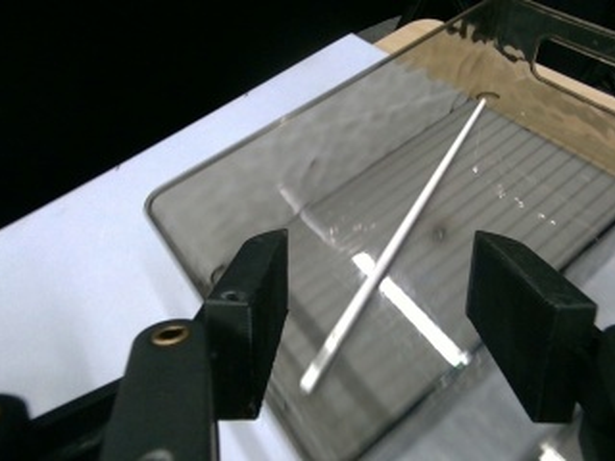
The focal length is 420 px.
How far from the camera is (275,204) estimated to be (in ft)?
0.871

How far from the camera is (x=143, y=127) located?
0.513m

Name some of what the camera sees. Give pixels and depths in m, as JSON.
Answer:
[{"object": "thin white stick", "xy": [412, 221], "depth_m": 0.258}]

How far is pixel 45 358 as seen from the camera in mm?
259

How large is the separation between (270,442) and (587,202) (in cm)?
22.6

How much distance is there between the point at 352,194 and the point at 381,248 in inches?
1.90

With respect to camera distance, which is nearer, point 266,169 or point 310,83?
point 266,169

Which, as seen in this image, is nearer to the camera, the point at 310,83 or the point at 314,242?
the point at 314,242

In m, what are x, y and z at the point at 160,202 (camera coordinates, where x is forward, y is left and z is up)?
(0.213, 0.072, 0.014)

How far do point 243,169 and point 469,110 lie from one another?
0.602 ft

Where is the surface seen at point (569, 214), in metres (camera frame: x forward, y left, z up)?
(0.239, -0.157, 0.010)

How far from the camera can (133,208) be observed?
1.052 ft

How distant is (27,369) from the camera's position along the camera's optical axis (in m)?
0.257

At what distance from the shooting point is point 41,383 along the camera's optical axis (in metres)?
0.250

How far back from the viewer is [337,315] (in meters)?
0.234

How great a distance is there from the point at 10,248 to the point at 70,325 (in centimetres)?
9.6

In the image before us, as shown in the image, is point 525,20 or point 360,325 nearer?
point 360,325

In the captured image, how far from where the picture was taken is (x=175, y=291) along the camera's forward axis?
269 millimetres
